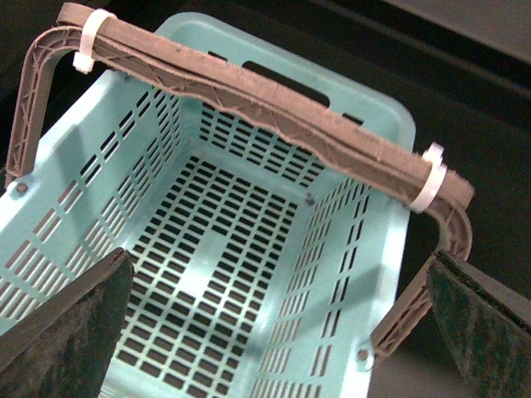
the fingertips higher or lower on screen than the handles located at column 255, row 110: lower
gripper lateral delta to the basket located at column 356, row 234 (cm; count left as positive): -9.8
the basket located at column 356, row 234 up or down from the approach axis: down
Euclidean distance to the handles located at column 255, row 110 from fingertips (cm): 12.6
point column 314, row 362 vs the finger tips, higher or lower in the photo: lower
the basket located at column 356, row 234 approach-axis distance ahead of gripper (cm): 19.9
